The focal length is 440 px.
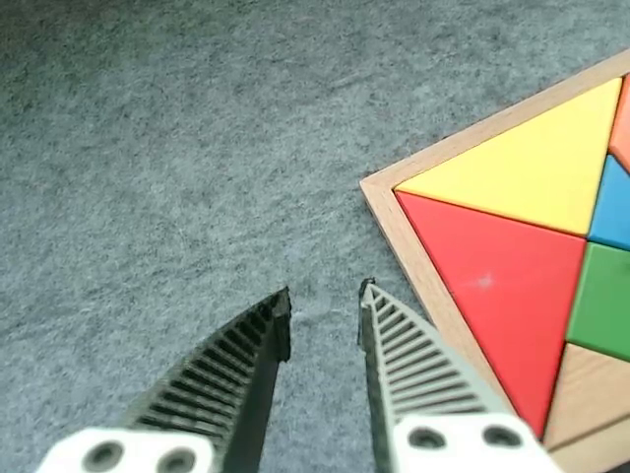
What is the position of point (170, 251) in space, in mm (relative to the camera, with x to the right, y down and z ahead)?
(-65, 7, 203)

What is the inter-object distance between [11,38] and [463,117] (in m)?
0.30

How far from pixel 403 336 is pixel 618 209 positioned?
0.335ft

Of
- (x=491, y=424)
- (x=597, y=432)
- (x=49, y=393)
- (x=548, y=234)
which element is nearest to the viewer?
(x=491, y=424)

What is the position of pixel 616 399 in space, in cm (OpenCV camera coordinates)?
(9.1, 4.9, 13.4)

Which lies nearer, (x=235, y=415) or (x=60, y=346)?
(x=235, y=415)

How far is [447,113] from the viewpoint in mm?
194

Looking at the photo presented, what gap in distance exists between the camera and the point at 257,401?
9.8 centimetres

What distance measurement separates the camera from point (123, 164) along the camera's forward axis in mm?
229

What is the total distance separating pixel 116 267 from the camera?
0.21m

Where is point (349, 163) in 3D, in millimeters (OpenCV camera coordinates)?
(16, -32, 197)

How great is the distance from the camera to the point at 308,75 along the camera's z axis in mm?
221

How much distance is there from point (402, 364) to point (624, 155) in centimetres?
12.6

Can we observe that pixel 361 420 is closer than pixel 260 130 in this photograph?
Yes

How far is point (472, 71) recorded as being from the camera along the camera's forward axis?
0.20 m

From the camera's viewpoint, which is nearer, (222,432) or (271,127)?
(222,432)

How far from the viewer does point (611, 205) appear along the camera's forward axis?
153 mm

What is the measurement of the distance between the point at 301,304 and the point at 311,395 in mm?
35

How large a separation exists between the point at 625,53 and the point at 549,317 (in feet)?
0.37

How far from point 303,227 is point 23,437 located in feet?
0.48

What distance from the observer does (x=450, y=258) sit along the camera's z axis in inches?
6.33

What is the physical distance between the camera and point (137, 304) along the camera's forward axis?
7.74 inches

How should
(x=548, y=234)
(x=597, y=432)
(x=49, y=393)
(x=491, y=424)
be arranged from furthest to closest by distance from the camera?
(x=49, y=393) > (x=548, y=234) > (x=597, y=432) > (x=491, y=424)
